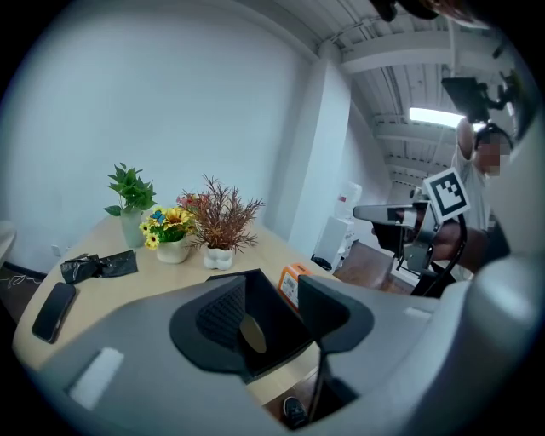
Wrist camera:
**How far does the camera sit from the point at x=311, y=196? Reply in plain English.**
Looks like 119.1 cm.

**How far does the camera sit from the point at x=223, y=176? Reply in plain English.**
Looks like 89.8 cm.

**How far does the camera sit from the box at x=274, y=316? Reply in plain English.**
Looks like 23.9 cm.

